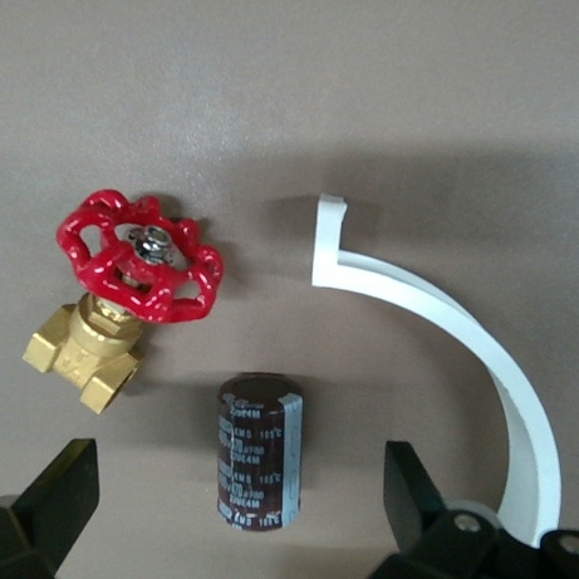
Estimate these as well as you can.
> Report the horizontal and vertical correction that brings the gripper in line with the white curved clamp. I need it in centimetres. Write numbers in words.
right ten centimetres, down one centimetre
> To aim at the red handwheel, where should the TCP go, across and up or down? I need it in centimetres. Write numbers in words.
left three centimetres, up seven centimetres
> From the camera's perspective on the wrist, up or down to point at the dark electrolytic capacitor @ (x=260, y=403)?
up
